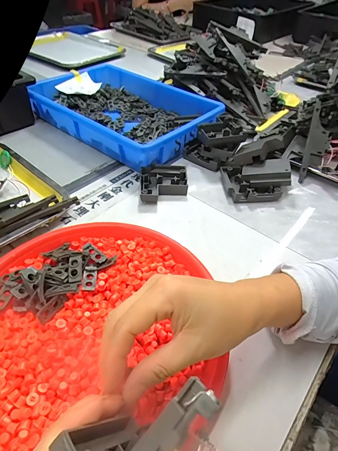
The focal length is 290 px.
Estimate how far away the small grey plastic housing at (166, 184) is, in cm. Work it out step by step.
Endpoints: (140, 185), (188, 185)
Actual size: about 7.6 cm
Size in pixels = 188 - 140 = 48 px
Depth = focal length * actual size / size in pixels = 290 * 7.6 / 48 = 45.9 cm
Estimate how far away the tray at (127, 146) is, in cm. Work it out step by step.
Endpoints: (30, 85), (190, 140)
Actual size: about 35.6 cm
Size in pixels = sqrt((190 - 30)^2 + (140 - 85)^2) = 169 px
Depth = focal length * actual size / size in pixels = 290 * 35.6 / 169 = 61.1 cm
